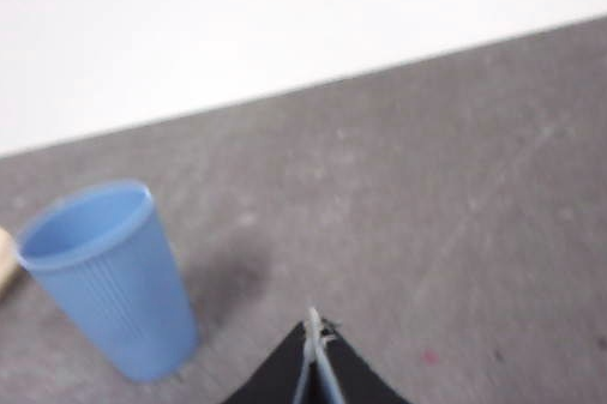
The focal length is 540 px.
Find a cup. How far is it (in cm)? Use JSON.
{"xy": [97, 251], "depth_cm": 28.3}
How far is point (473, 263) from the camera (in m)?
0.355
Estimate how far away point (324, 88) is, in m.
0.726
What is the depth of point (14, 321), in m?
0.447
